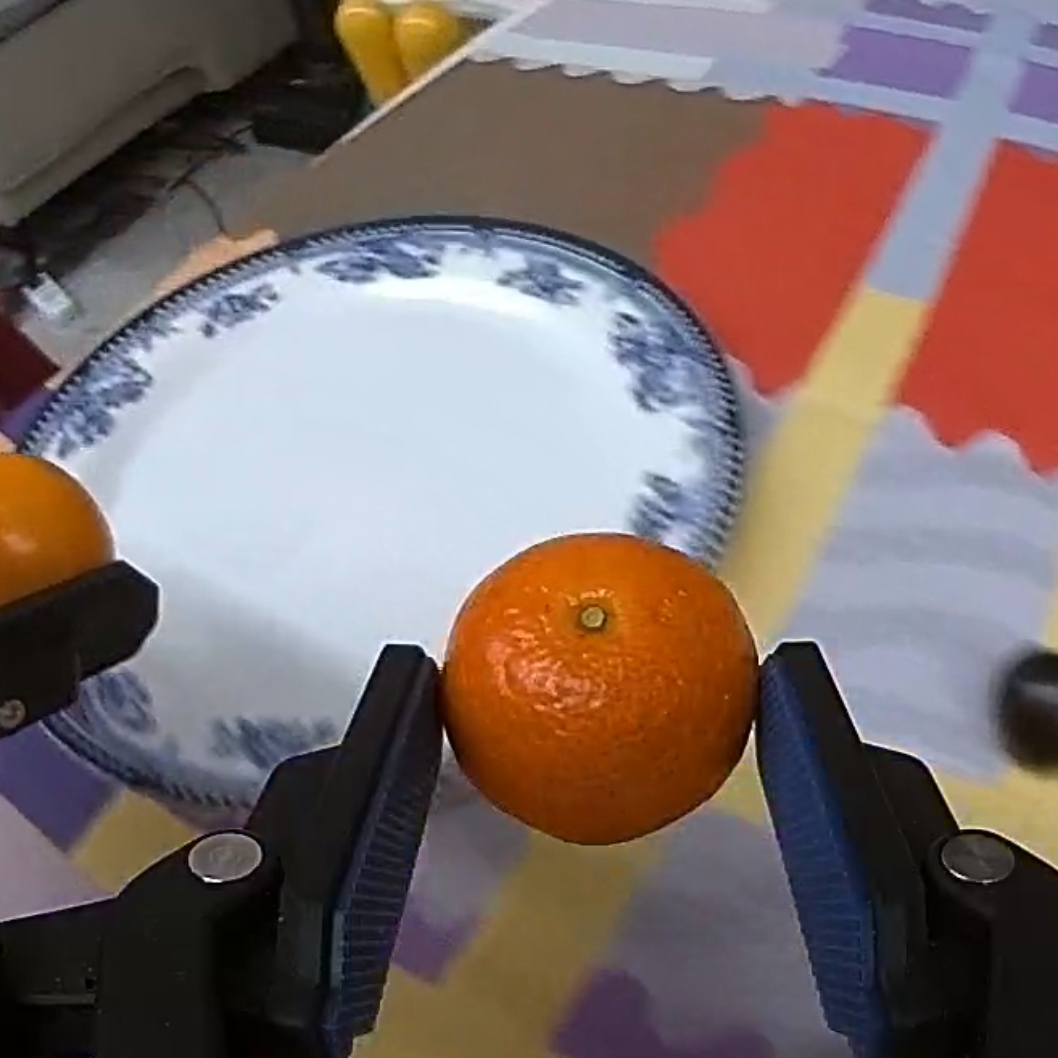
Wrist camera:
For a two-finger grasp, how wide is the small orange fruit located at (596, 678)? 1.4 in
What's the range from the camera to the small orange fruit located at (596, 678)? 4.2 in
